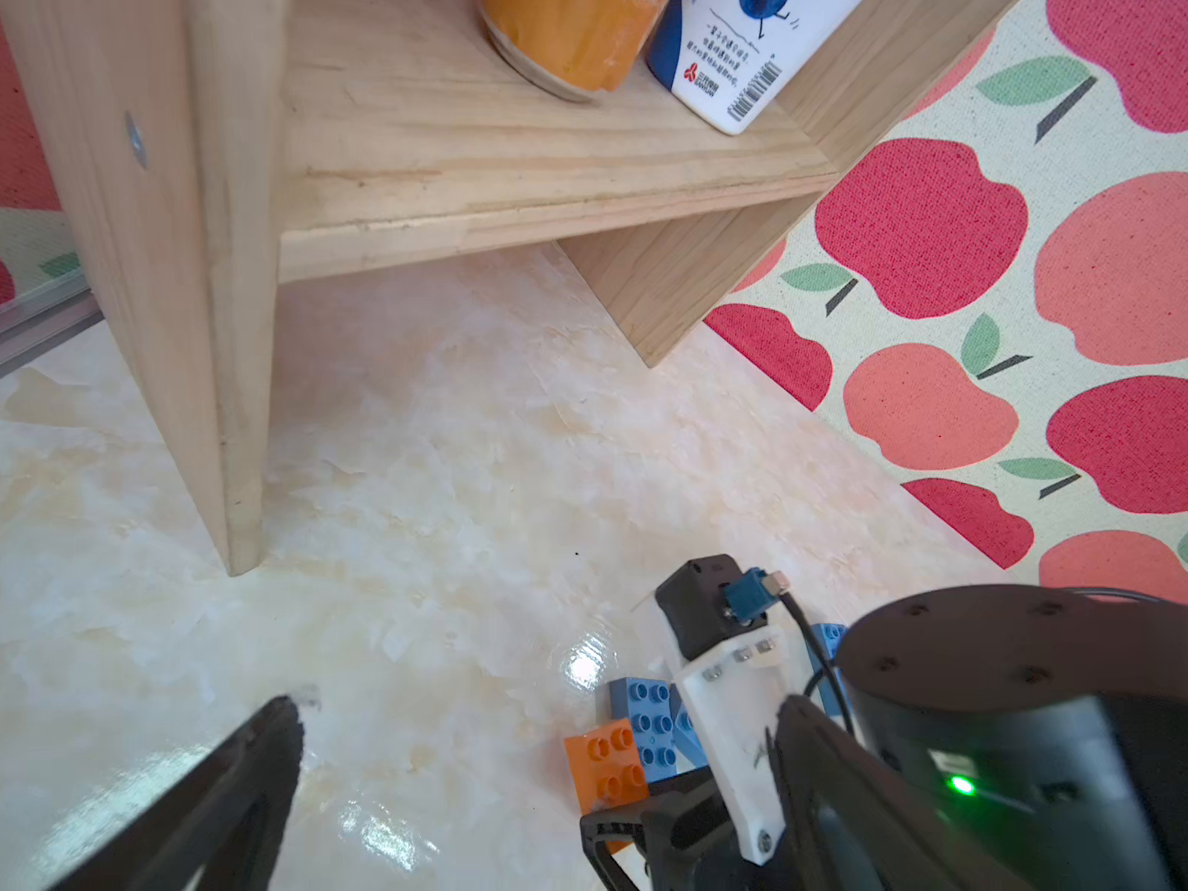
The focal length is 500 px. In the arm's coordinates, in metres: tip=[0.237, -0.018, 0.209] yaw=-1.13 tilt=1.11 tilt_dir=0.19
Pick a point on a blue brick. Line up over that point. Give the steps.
Blue brick: at (637, 694)
Going straight down, the gripper lands at: (358, 760)
Error right in the image: about 0.154 m
Error up in the image: about 0.033 m
Image right, in the arm's axes = (cos(yaw), sin(yaw)) = (cos(-1.13), sin(-1.13)) = (0.427, -0.904)
Image up, in the arm's axes = (-sin(yaw), cos(yaw)) = (0.904, 0.427)
Move = error right * image right + error up * image up = 0.154 * (0.427, -0.904) + 0.033 * (0.904, 0.427) = (0.096, -0.125) m
Goal = tip + move = (0.237, -0.018) + (0.096, -0.125) = (0.333, -0.143) m
Distance to move = sqrt(0.096^2 + (-0.125)^2) = 0.158 m
Lined up to begin with (within 0.02 m)? 0.158 >= 0.02, so no
